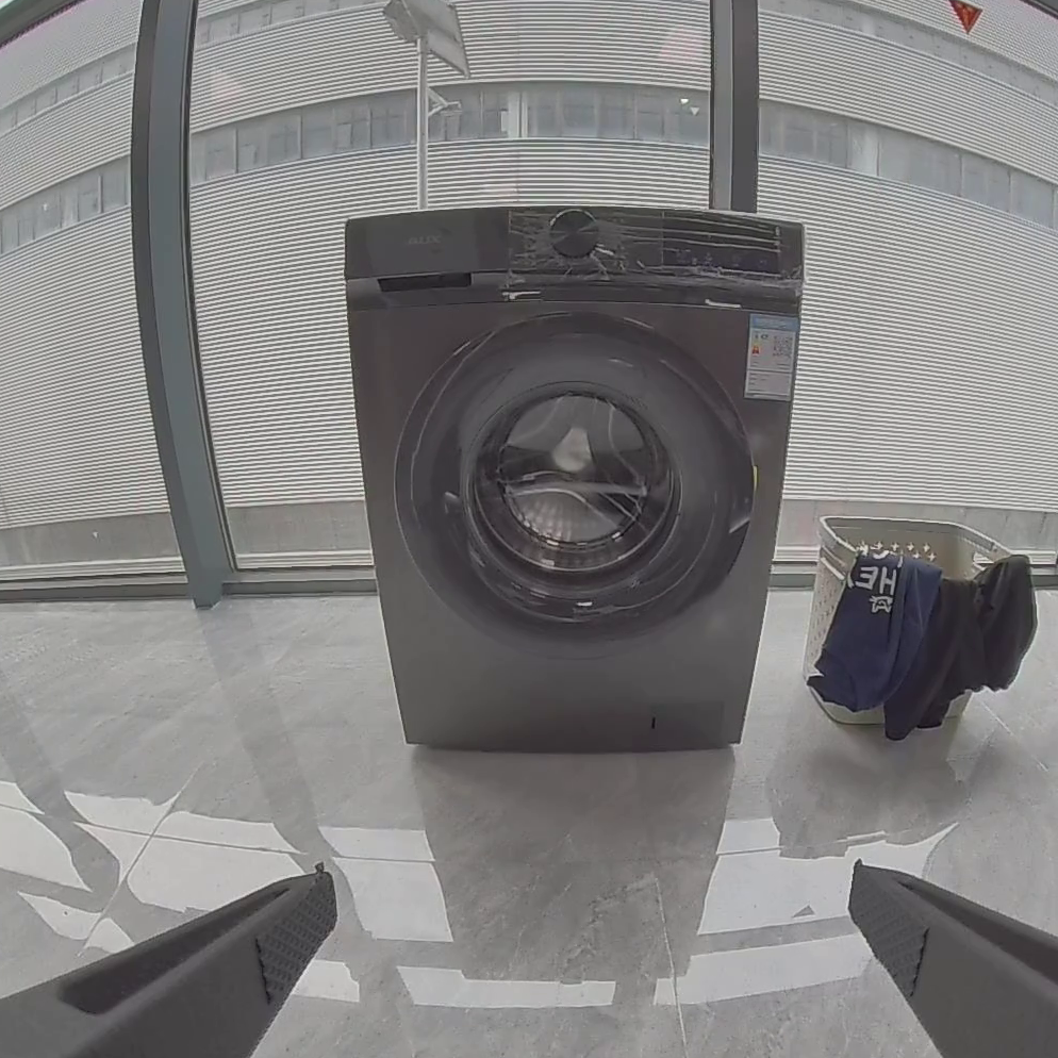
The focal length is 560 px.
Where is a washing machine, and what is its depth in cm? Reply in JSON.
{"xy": [571, 382], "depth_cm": 68.8}
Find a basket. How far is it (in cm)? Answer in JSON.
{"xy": [954, 547], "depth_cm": 108.8}
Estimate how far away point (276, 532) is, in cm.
154.0
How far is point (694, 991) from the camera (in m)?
0.571
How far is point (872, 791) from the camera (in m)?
0.862
